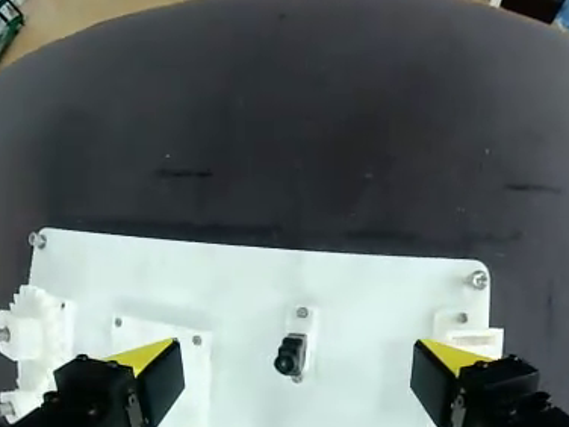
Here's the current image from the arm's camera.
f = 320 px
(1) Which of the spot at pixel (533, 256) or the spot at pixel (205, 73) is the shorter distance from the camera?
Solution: spot at pixel (533, 256)
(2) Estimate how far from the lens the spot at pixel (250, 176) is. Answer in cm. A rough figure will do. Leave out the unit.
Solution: 18
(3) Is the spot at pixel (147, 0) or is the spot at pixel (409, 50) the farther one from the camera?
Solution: spot at pixel (147, 0)
